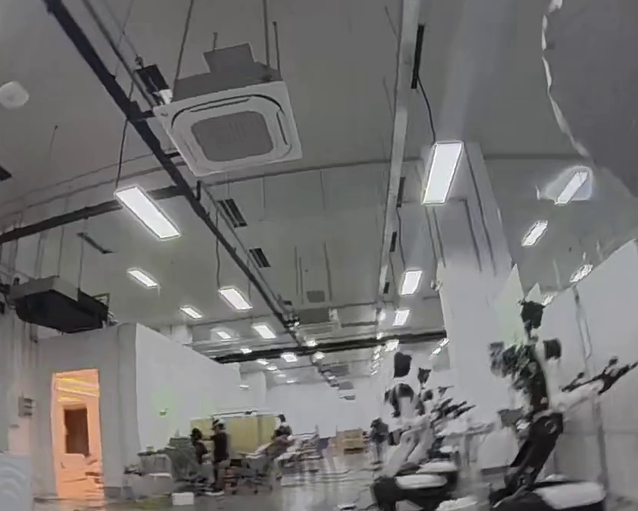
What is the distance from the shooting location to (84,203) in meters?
7.077

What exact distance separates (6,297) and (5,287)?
8.83 inches

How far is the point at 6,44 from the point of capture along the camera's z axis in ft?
13.575

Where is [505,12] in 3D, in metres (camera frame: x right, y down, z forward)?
(2.194, -3.100, 4.667)

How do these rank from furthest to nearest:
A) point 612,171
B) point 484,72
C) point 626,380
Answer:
point 484,72, point 626,380, point 612,171

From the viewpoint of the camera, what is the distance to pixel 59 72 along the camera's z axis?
15.675 ft

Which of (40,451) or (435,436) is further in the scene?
(40,451)

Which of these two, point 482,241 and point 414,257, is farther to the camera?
point 414,257

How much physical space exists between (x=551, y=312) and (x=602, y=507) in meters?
2.149

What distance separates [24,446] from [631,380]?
876.4 cm

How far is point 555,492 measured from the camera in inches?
78.43

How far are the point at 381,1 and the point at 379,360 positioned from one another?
613.7 centimetres

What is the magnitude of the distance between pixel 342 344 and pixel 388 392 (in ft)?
14.190

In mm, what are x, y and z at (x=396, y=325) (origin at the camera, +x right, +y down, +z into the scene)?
(1530, 1352, 8483)

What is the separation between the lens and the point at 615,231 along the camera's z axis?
8396mm

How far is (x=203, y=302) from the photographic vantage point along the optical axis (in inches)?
356.64

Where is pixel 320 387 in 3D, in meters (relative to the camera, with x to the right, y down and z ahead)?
(0.021, 2.431, 7.868)

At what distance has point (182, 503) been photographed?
525.5cm

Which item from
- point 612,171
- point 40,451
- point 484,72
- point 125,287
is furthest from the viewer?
point 125,287

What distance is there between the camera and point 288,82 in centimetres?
579.7

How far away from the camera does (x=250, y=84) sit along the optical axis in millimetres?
3232

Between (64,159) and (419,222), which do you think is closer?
(64,159)

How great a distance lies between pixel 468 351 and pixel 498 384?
0.667 meters
